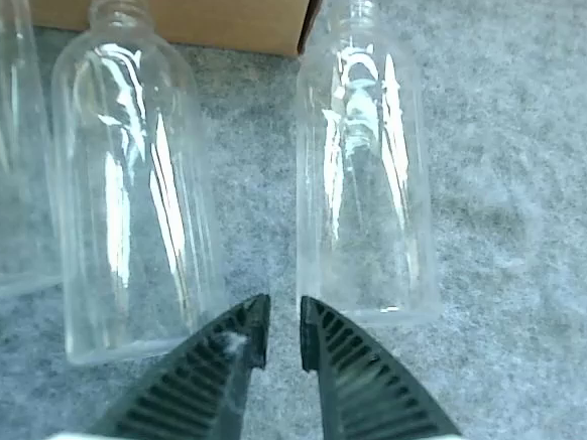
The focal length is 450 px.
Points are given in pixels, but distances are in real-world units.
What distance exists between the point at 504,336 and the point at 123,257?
0.131m

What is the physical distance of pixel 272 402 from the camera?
0.141 metres

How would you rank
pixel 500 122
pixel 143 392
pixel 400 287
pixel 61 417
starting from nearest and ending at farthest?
1. pixel 143 392
2. pixel 61 417
3. pixel 400 287
4. pixel 500 122

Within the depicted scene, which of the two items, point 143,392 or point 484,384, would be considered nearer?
point 143,392

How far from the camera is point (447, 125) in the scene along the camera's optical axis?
0.582 ft

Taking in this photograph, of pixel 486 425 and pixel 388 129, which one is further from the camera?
pixel 388 129

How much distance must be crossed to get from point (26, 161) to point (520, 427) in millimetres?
184

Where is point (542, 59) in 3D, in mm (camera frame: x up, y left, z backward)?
(69, -107, -194)

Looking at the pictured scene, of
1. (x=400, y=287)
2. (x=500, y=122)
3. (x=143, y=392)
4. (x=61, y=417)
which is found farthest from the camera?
(x=500, y=122)

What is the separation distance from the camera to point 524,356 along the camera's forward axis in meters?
0.156

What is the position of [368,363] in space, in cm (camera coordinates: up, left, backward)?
(-3.1, -1.6, -9.7)

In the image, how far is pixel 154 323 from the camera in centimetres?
14.2

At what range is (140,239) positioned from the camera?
14.8cm

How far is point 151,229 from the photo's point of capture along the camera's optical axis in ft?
0.492

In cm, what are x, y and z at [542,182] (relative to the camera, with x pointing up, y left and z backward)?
(1.5, -9.8, -17.6)

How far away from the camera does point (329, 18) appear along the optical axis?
0.601 ft

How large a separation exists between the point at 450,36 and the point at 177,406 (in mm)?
176

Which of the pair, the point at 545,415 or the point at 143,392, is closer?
the point at 143,392

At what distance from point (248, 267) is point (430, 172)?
0.253 feet

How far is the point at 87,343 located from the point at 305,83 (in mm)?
116

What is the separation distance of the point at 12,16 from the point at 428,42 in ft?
0.507

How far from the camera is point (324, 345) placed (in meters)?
0.105

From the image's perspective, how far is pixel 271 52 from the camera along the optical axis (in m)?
0.176
